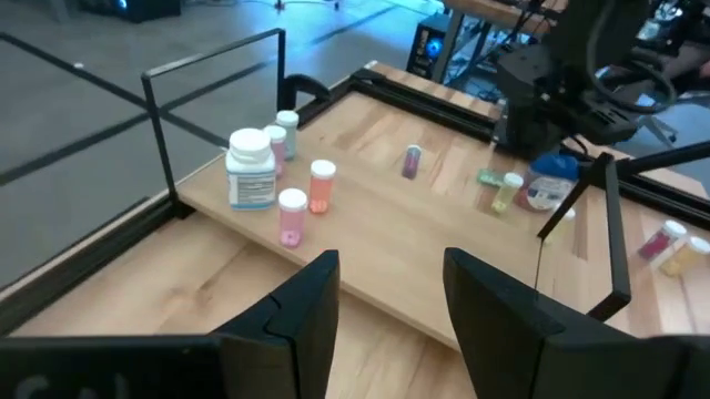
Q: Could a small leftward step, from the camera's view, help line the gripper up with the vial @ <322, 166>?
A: Yes
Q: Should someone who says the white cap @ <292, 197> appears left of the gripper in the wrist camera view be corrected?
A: No
